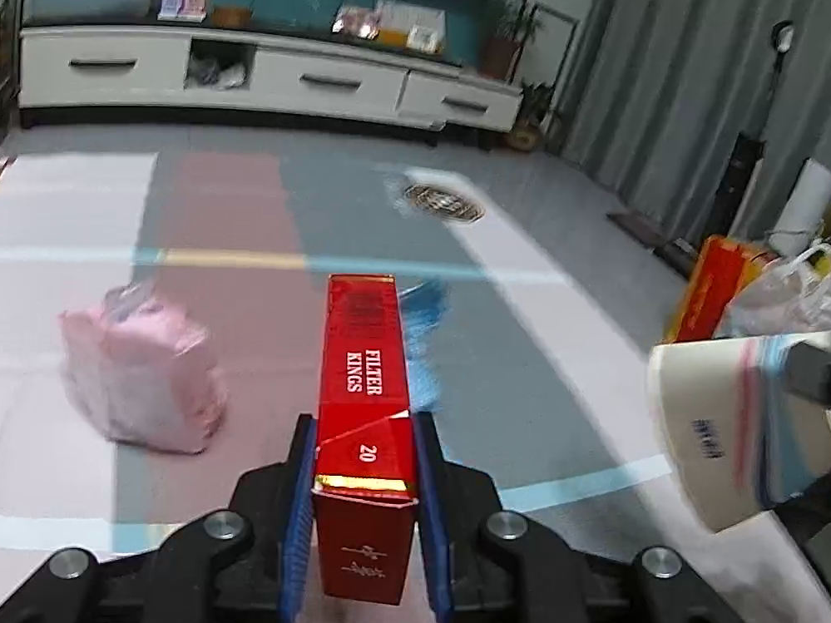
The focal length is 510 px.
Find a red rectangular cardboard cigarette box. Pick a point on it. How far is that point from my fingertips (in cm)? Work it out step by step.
Where the fingertips would meet: pixel (361, 434), depth ≈ 13.1 cm
Red rectangular cardboard cigarette box: pixel (366, 444), depth ≈ 11.6 cm
Ahead = object depth - fingertip depth = 11.6 - 13.1 = -1.5 cm
Right of the fingertips ≈ 0.1 cm
Down from the fingertips ≈ -0.1 cm
Distance = √(ahead² + right² + down²) = √((-1.5)² + 0.1² + (-0.1)²) = 1.5 cm
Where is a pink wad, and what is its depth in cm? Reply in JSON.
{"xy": [144, 377], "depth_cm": 19.6}
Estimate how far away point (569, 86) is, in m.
2.491
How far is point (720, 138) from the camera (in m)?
1.760
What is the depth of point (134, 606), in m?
0.066
